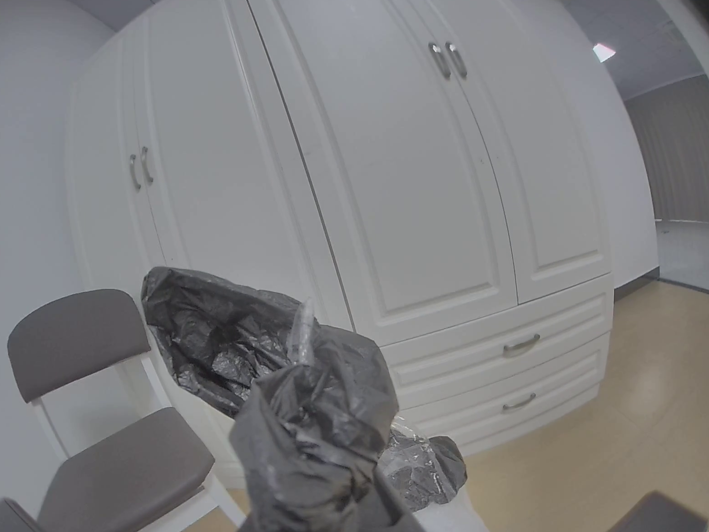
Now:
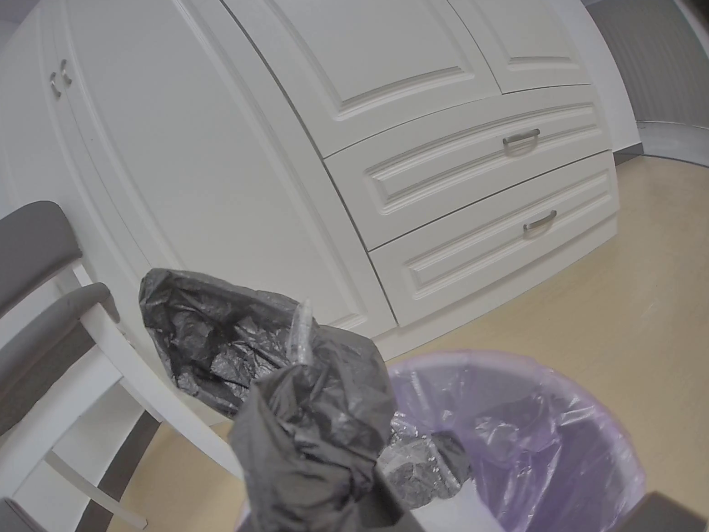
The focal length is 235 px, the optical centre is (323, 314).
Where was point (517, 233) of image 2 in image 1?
[497, 410]
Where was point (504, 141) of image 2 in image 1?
[505, 347]
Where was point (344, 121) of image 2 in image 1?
[384, 327]
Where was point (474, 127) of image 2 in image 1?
[484, 337]
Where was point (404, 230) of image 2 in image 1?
[408, 406]
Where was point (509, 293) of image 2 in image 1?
[481, 447]
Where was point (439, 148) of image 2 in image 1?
[450, 354]
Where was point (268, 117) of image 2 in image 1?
[328, 310]
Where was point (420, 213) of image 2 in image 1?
[422, 396]
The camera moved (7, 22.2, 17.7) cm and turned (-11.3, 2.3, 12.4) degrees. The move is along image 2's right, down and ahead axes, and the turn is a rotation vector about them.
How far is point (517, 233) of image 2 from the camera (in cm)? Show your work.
Match in image 1: (497, 410)
Lens distortion: too large to triangulate
Depth by eye ≈ 40.1 cm
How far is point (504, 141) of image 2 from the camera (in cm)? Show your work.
Match in image 1: (505, 347)
Lens distortion: too large to triangulate
Depth by eye ≈ 32.0 cm
